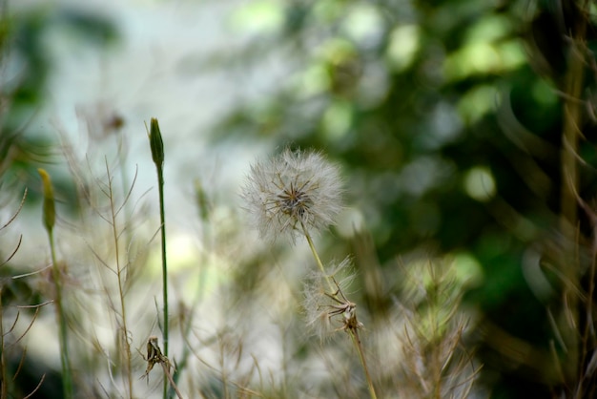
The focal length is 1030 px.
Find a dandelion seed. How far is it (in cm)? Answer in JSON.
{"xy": [293, 194], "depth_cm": 47.4}
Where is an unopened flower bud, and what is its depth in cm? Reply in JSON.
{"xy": [48, 200], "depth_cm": 42.5}
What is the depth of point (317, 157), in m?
0.491
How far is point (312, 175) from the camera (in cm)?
49.0
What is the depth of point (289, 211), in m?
0.460
